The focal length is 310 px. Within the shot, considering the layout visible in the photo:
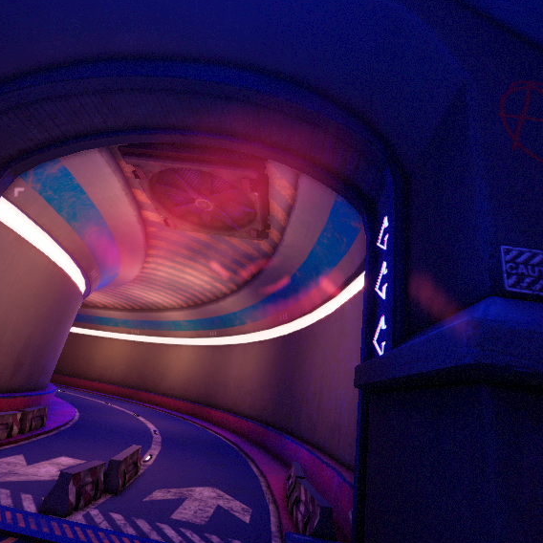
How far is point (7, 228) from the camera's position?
11935 millimetres

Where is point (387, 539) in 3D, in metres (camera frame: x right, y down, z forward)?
(1.72, 3.98, 4.46)

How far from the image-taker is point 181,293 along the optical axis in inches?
1283

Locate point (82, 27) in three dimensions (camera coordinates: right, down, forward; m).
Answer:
(-5.31, -6.84, 8.68)

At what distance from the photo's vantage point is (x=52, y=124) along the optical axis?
10.5 metres

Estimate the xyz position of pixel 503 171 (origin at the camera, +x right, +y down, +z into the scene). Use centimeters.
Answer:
(322, -138, 434)

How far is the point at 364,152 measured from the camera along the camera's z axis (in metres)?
8.27

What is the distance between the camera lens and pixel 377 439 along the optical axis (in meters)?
5.56

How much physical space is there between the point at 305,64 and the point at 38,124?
900 centimetres

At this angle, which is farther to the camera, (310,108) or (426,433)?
(310,108)

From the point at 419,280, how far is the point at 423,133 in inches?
123

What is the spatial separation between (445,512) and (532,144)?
4.95 m

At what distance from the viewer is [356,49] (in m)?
7.11

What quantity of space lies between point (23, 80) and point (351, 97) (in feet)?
31.6

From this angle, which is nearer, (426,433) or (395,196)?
(426,433)

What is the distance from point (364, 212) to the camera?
969 cm

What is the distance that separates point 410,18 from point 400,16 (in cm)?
27

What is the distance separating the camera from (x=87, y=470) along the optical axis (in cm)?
739

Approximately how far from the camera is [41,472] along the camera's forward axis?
8926 mm

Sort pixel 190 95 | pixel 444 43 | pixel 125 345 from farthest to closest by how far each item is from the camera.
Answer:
1. pixel 125 345
2. pixel 190 95
3. pixel 444 43

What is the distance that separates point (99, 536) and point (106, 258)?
17.1 metres

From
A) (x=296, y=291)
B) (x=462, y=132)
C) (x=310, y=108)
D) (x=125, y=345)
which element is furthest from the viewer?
(x=125, y=345)

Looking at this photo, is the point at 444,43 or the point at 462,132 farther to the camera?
the point at 444,43
